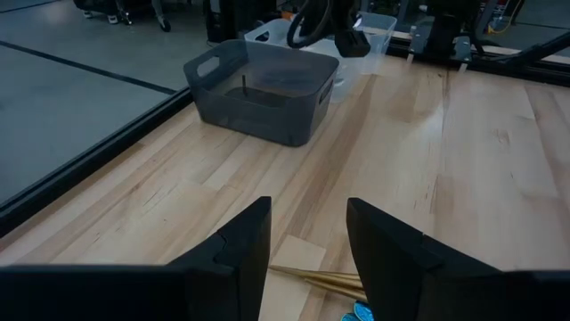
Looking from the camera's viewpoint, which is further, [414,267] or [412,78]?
[412,78]

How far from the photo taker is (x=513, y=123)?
456 millimetres

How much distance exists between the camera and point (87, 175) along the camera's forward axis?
345mm

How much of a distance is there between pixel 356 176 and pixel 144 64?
9.107 ft

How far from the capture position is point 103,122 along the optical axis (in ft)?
6.235

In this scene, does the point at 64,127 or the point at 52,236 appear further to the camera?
the point at 64,127

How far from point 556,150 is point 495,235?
0.727 feet

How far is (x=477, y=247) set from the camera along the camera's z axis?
28.5 centimetres

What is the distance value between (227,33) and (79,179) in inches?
116.20

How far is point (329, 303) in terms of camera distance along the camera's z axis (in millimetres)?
241

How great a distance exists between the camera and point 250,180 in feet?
1.141

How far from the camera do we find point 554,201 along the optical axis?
1.094ft

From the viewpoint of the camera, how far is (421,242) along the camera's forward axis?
7.0cm

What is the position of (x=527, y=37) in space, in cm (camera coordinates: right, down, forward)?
(256.2, -133.9, 303.3)

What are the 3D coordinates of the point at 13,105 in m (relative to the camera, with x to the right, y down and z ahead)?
(-1.943, -0.408, 2.032)

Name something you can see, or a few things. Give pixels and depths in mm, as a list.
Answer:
- dark bin [263, 89]: 508 mm

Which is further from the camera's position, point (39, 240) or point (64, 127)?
point (64, 127)

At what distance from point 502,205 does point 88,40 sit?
3.814 m
